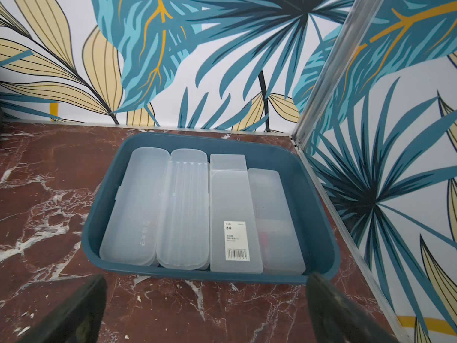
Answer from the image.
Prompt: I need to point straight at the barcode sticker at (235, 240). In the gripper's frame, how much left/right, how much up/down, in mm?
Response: Right by 42 mm, down by 128 mm.

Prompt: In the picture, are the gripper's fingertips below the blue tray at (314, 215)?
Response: Yes.

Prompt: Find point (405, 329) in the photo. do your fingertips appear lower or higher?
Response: Higher.

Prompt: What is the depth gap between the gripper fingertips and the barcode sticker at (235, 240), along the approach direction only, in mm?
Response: 155 mm.

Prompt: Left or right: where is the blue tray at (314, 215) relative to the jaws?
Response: Right.

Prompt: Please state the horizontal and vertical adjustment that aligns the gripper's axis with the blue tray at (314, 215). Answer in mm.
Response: Right by 180 mm, down by 127 mm.

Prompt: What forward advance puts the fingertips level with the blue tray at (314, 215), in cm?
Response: 20.6 cm.

